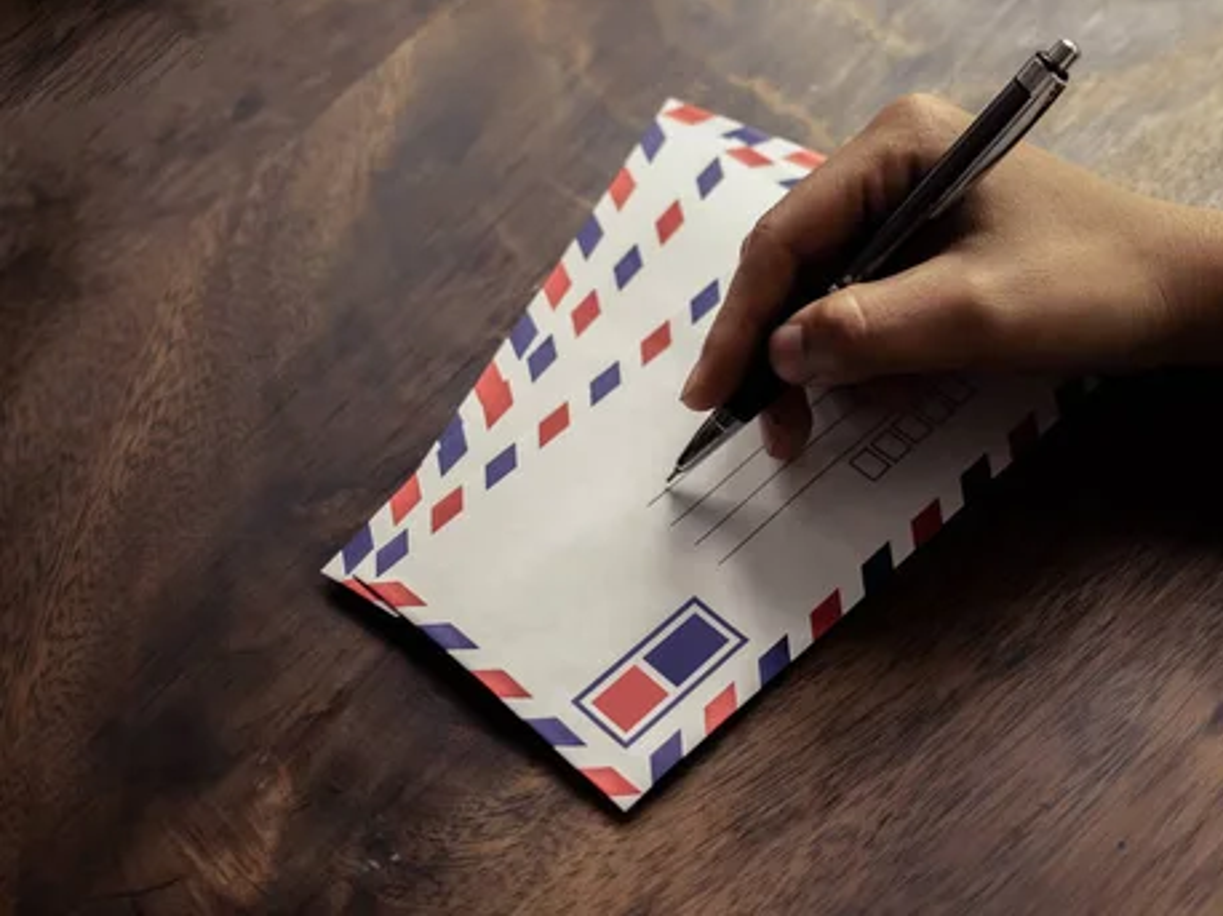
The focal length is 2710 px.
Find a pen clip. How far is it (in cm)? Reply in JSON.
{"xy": [1002, 142], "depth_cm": 58.3}
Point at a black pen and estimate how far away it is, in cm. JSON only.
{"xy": [903, 228], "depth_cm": 59.7}
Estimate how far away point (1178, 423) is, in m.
0.606
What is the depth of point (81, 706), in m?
0.587
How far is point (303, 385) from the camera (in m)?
0.628
